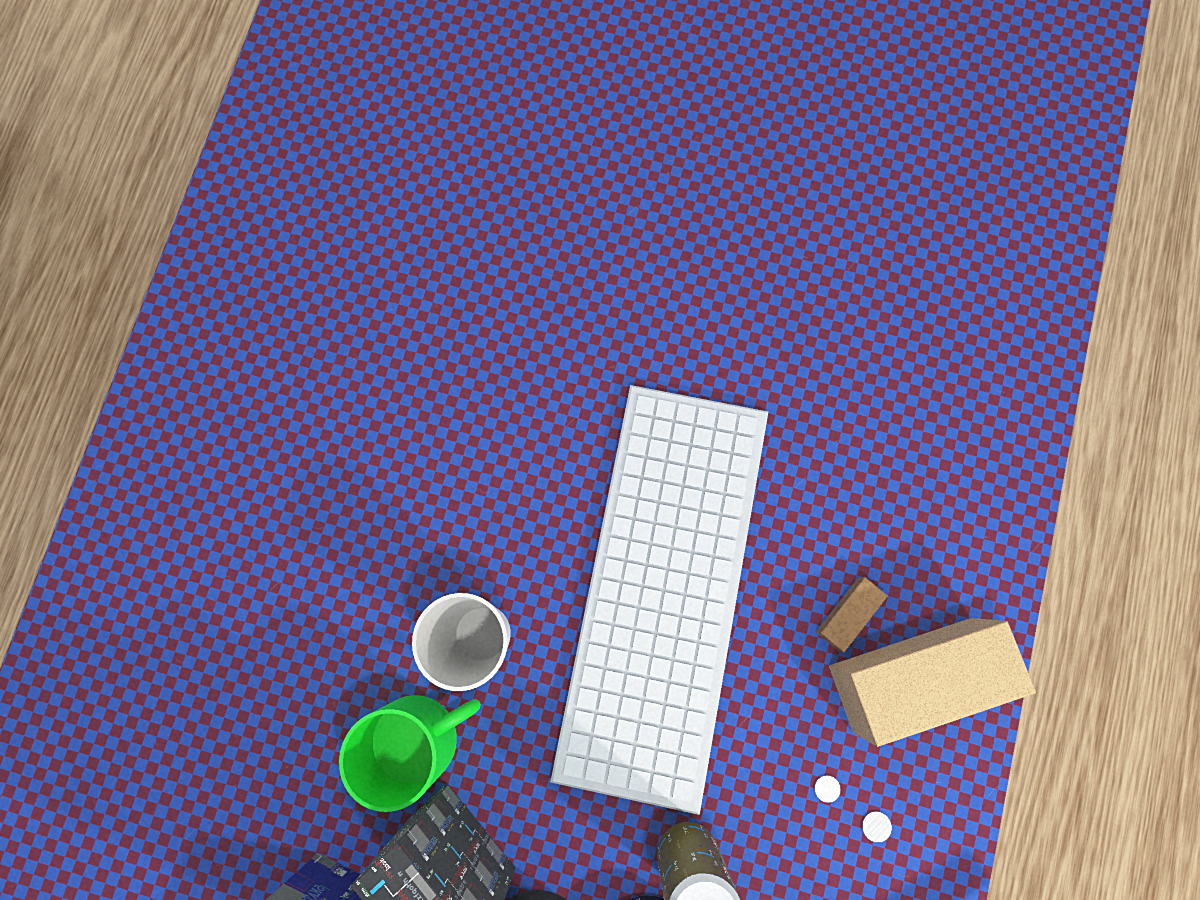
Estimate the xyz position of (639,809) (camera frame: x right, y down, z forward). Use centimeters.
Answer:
(3.4, 31.2, 69.2)

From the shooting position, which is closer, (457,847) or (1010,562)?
(457,847)

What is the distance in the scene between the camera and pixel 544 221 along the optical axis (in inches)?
30.94

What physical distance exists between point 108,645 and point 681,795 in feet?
1.736

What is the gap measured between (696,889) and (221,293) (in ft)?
2.201

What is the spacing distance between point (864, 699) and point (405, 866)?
367 mm

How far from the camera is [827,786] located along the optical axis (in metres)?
0.691

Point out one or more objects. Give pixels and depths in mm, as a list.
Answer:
- keyboard (661, 601): 708 mm

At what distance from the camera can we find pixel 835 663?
0.709 m

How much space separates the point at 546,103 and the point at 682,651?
1.813 feet

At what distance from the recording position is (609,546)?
714mm

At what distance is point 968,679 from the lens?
64.1 cm

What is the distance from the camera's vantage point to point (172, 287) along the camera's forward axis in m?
0.780

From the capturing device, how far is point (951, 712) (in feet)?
2.090

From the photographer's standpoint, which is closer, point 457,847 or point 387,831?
point 457,847

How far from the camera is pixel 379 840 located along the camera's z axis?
27.21 inches

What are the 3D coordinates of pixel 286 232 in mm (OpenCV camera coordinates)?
(-309, -215, 788)

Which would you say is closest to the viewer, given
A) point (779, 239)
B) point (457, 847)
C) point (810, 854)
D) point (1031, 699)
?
point (457, 847)
